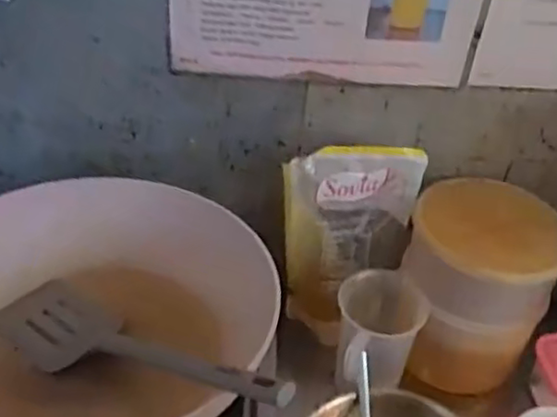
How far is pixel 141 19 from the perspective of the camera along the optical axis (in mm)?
642

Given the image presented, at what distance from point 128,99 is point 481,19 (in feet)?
1.211

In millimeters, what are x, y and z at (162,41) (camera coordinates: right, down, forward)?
(-114, -164, 656)

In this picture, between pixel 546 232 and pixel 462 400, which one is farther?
pixel 462 400

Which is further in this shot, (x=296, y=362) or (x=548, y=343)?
(x=296, y=362)

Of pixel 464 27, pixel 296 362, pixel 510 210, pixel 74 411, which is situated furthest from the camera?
pixel 296 362

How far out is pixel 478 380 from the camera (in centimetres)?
75.3

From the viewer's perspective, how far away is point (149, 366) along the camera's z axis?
2.094 feet

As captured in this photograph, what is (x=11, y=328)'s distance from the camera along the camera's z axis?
2.000ft

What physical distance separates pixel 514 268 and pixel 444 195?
0.131 meters

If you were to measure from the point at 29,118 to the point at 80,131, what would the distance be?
52mm

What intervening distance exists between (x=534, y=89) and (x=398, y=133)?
0.152 meters

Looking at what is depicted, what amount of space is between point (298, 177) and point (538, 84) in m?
0.276

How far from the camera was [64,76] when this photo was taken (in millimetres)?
680

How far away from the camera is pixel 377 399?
66.4 cm

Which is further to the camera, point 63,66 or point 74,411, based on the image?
point 63,66

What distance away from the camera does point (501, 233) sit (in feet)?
2.216

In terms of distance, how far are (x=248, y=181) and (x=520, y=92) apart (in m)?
0.316

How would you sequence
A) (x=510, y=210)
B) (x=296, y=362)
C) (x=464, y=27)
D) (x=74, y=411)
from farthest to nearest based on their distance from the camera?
(x=296, y=362), (x=510, y=210), (x=464, y=27), (x=74, y=411)

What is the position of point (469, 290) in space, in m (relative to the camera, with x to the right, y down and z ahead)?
(0.184, 0.079, 0.623)

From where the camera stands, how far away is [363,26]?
633mm

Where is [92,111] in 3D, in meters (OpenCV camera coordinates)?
(-0.195, -0.103, 0.705)

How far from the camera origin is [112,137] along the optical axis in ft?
2.371
